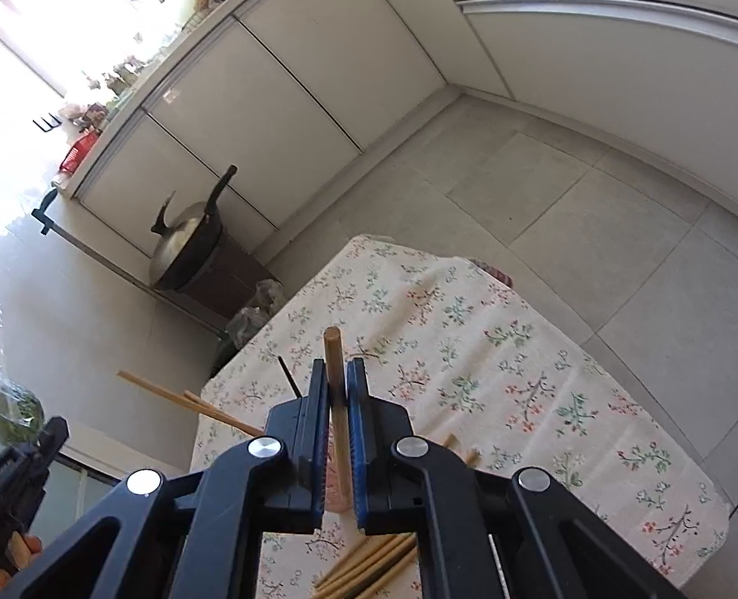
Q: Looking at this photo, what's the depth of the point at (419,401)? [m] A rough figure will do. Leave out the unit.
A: 0.43
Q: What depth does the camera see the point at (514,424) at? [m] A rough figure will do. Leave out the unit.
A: 0.35
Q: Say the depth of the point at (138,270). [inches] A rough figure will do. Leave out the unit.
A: 46
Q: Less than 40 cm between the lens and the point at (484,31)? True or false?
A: False.
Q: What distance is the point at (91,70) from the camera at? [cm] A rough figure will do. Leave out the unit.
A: 123
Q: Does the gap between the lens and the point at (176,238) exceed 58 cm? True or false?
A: True.
